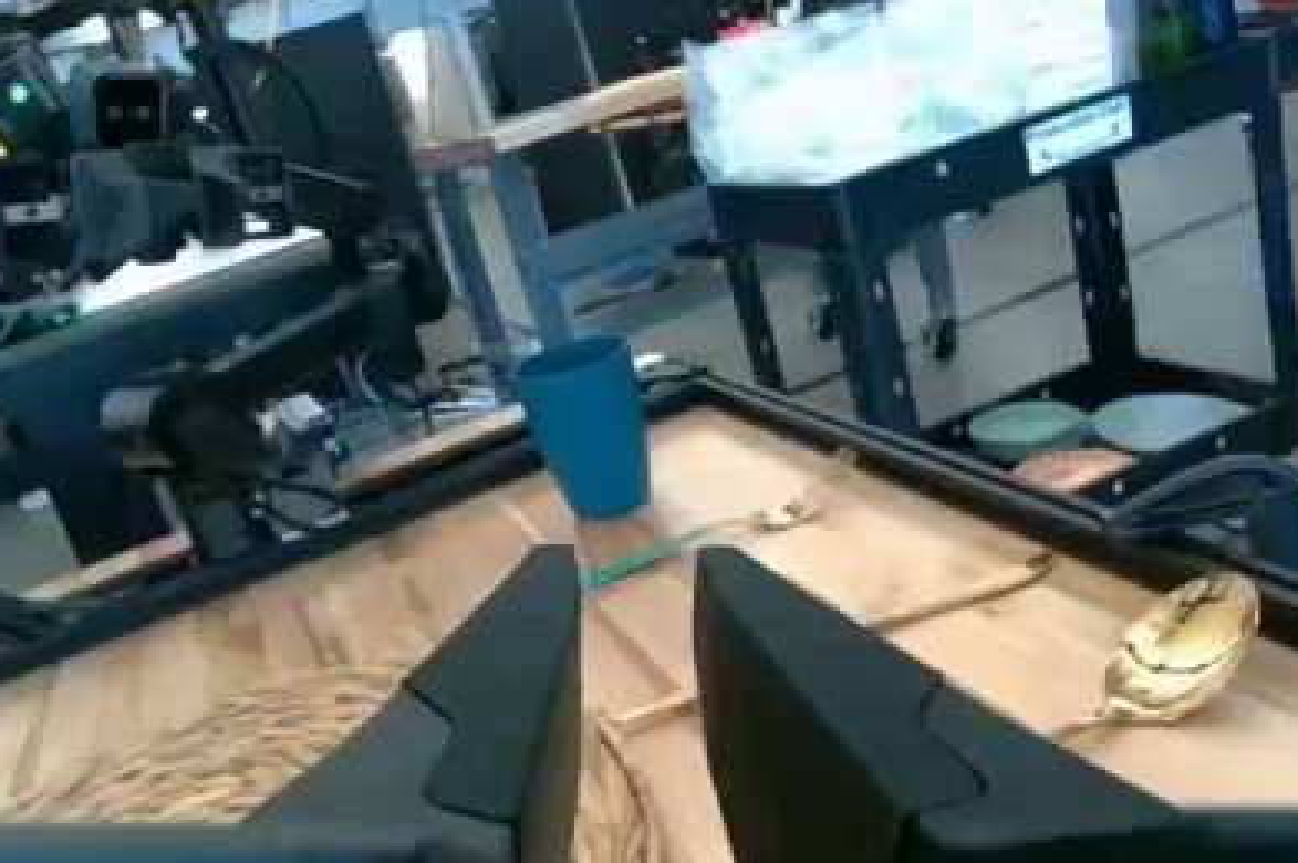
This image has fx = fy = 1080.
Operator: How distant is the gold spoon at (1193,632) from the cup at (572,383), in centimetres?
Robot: 36.0 cm
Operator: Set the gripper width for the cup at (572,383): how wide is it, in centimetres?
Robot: It measures about 6.6 cm.
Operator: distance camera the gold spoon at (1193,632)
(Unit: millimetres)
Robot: Close to 384 mm.
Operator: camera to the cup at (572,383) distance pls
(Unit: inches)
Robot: Roughly 25.9 in from the viewpoint.
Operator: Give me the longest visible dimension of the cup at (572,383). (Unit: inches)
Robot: About 4.5 in.
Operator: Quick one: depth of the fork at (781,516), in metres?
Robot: It's roughly 0.614 m from the lens.
